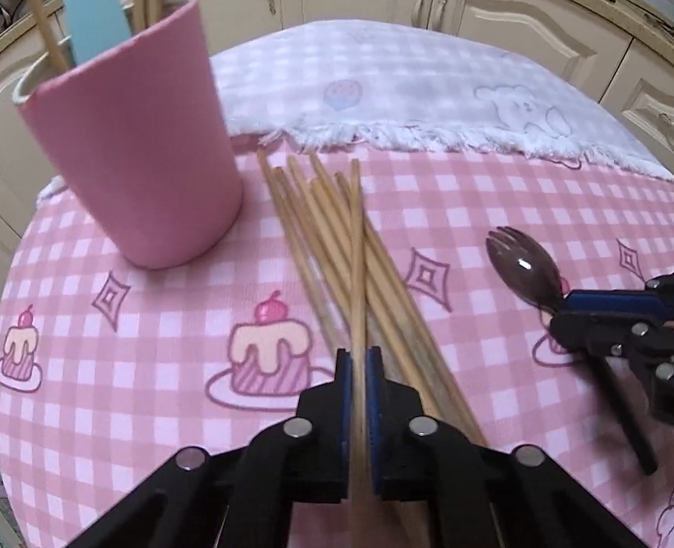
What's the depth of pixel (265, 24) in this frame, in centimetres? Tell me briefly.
From where the picture was taken, pixel (265, 24) is about 77.2cm away.
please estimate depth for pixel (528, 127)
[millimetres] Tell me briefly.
Pixel (528, 127) has a depth from the camera of 209mm.
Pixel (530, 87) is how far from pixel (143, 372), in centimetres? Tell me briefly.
Measured point to point, pixel (143, 372) and pixel (530, 87) are 35.0cm apart.
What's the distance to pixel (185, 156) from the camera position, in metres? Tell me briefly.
In this image, the depth of pixel (185, 156) is roughly 0.117m.
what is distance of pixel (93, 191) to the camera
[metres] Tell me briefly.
In camera coordinates, pixel (93, 191) has a depth of 0.104m.
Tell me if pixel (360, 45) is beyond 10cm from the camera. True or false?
true
